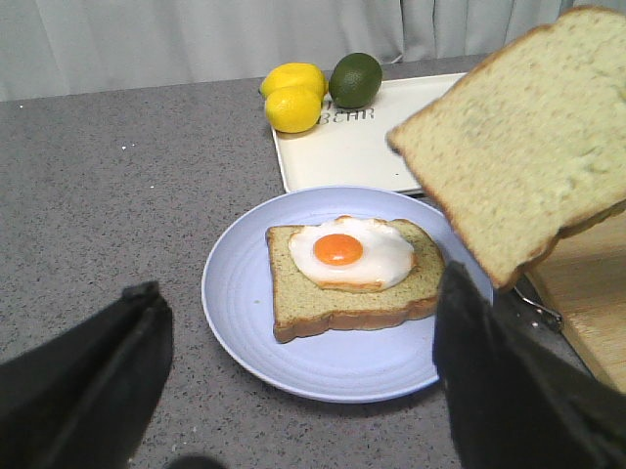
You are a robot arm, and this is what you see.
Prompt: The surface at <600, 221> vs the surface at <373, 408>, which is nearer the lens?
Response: the surface at <600, 221>

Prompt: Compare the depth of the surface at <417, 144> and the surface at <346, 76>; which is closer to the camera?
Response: the surface at <417, 144>

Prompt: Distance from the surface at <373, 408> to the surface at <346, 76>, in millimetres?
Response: approx. 430 mm

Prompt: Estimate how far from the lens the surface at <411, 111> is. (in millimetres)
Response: approx. 647 mm

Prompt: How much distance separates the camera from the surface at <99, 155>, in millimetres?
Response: approx. 588 mm

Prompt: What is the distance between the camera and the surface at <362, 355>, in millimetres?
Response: approx. 350 mm

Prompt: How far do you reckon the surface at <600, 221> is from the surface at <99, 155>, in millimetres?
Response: approx. 536 mm

